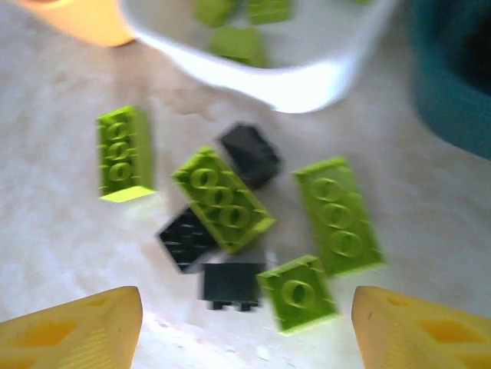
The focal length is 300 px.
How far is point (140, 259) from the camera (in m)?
0.212
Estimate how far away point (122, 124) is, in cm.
21.8
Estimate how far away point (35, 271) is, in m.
0.237
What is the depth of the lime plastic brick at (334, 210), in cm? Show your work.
Physical size: about 6.2 cm
Endpoints: (317, 163), (356, 269)
Apparent size = sqrt((356 - 317)^2 + (269 - 163)^2) = 113 px
Distance = focal length * physical size / apparent size = 300 * 6.2 / 113 = 16.5 cm
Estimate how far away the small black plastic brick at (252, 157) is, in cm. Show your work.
Physical size: about 3.8 cm
Endpoints: (230, 130), (270, 179)
Apparent size = sqrt((270 - 230)^2 + (179 - 130)^2) = 63 px
Distance = focal length * physical size / apparent size = 300 * 3.8 / 63 = 18.1 cm
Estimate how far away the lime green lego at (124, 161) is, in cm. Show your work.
Physical size: about 6.7 cm
Endpoints: (120, 109), (128, 200)
Apparent size = sqrt((128 - 120)^2 + (200 - 109)^2) = 91 px
Distance = focal length * physical size / apparent size = 300 * 6.7 / 91 = 22.1 cm
